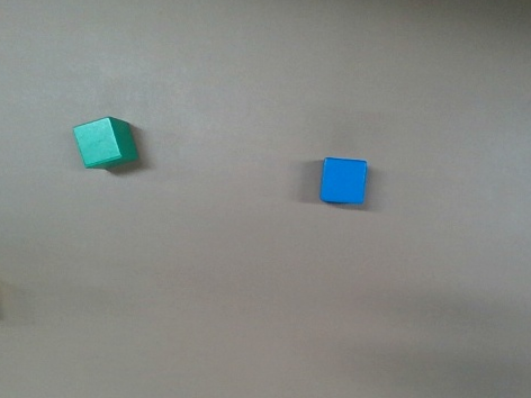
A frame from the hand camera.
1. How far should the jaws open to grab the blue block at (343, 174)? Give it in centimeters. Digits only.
4.9
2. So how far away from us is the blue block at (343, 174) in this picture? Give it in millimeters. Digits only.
498
